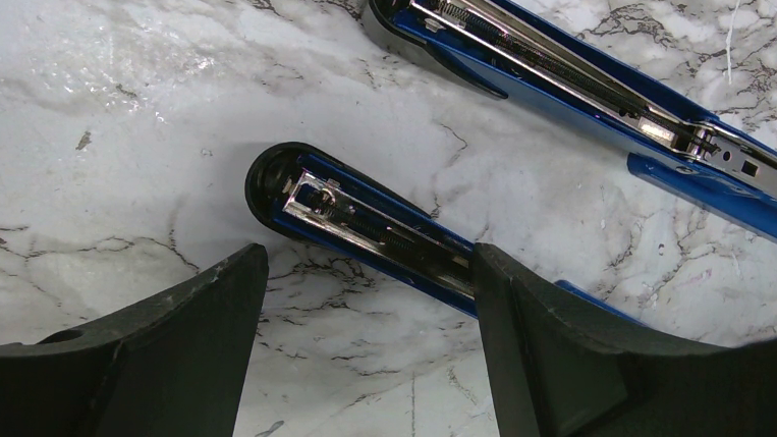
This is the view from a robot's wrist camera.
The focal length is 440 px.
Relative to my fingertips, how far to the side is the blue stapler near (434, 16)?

Right 20 mm.

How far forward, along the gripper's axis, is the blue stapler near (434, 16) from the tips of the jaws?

About 42 mm.

